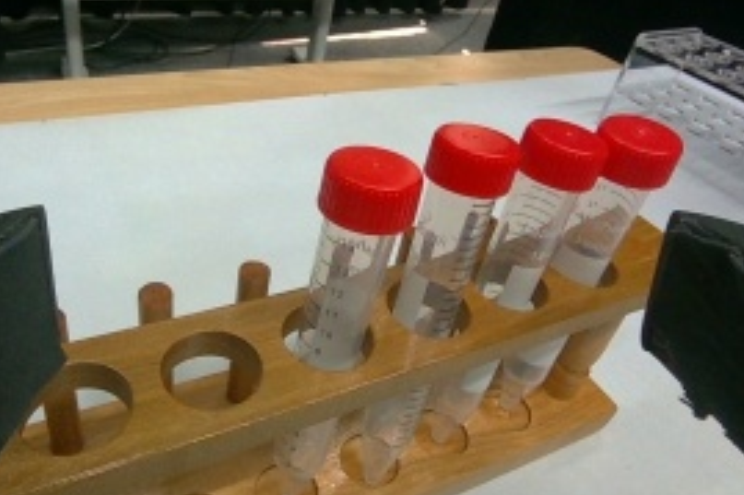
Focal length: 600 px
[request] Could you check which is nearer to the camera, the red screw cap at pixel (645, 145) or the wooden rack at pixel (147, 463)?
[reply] The wooden rack is the nearer one.
